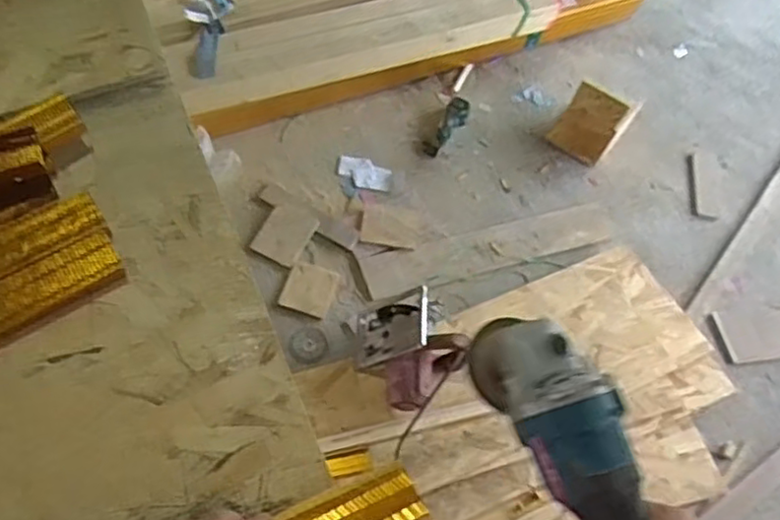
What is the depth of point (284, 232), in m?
1.563
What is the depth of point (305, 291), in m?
1.493
